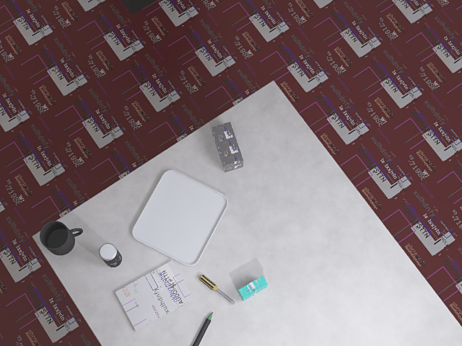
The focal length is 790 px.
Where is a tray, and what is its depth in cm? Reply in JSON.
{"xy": [180, 218], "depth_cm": 251.2}
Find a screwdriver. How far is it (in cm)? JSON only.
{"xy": [214, 287], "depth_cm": 243.4}
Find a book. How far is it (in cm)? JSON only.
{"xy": [154, 295], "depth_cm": 243.4}
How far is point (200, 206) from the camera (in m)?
2.523
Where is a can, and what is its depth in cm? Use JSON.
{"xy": [110, 255], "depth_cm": 234.4}
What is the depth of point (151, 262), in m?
2.474
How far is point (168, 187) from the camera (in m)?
2.539
